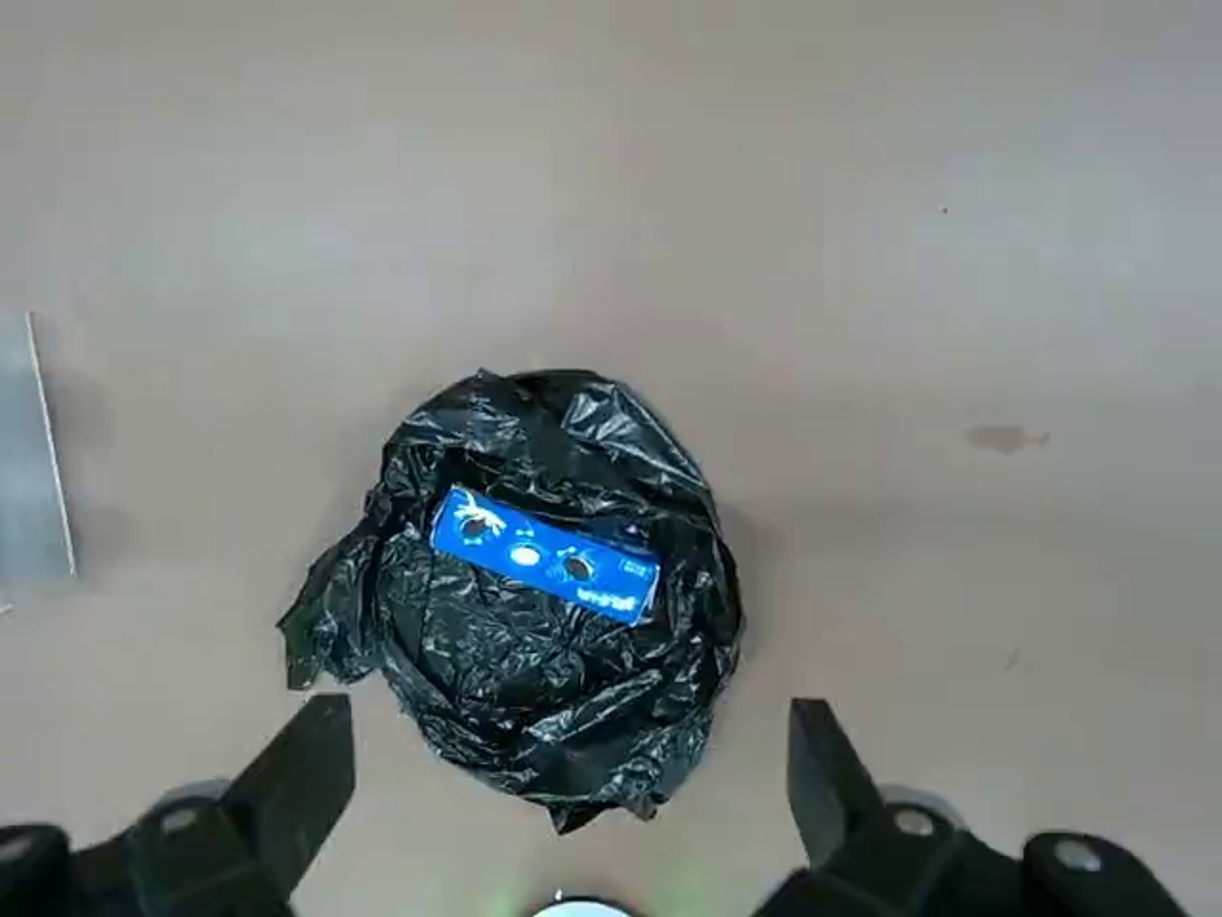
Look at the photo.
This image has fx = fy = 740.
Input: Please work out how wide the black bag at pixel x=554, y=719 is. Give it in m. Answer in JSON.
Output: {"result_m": 0.334}
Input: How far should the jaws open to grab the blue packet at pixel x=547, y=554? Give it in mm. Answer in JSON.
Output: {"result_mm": 50}
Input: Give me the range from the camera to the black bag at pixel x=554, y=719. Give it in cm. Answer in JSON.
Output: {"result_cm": 65.2}
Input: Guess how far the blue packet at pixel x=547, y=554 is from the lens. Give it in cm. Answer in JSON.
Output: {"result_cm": 58.0}
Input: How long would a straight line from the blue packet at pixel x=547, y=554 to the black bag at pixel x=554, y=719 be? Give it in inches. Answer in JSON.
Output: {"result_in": 6.7}
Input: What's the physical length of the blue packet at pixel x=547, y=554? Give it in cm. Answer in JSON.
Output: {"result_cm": 17.9}
